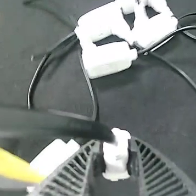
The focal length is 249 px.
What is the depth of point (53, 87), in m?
0.279
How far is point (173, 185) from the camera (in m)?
0.094
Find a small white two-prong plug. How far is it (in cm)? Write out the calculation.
Position in the image: (117, 158)
Edges: (103, 154), (129, 154)
Apparent size = 129 − 103 = 26 px
Real size ≈ 1.3 cm
Distance = focal length × real size / apparent size = 249 × 1.3 / 26 = 12.4 cm
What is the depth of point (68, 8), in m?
0.333
